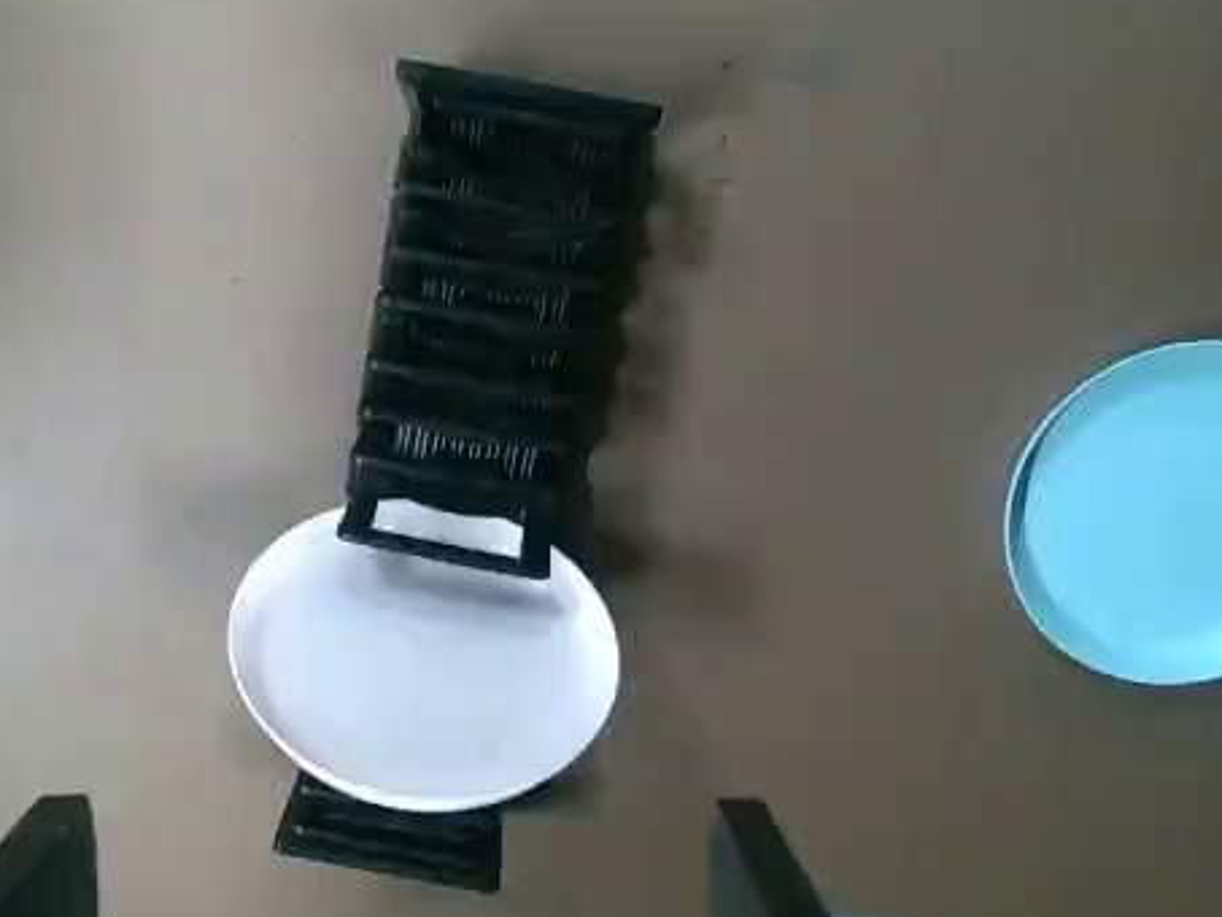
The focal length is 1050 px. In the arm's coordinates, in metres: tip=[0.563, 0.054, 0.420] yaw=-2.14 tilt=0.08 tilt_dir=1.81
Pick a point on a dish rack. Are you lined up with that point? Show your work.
Dish rack: pixel (521, 187)
Spot straight below the gripper: (494, 418)
Gap right in the image ≈ 0.014 m
Gap up in the image ≈ 0.115 m
Image right, in the arm's axes = (cos(yaw), sin(yaw)) = (cos(-2.14), sin(-2.14)) = (-0.539, -0.842)
Image up, in the arm's axes = (-sin(yaw), cos(yaw)) = (0.842, -0.539)
Move = gap right * image right + gap up * image up = 0.014 * (-0.539, -0.842) + 0.115 * (0.842, -0.539) = (0.089, -0.074) m
Target = tip + move = (0.563, 0.054) + (0.089, -0.074) = (0.652, -0.020) m
Distance to move = sqrt(0.089^2 + (-0.074)^2) = 0.116 m
Lined up (within 0.02 m)? 0.116 >= 0.02, so no
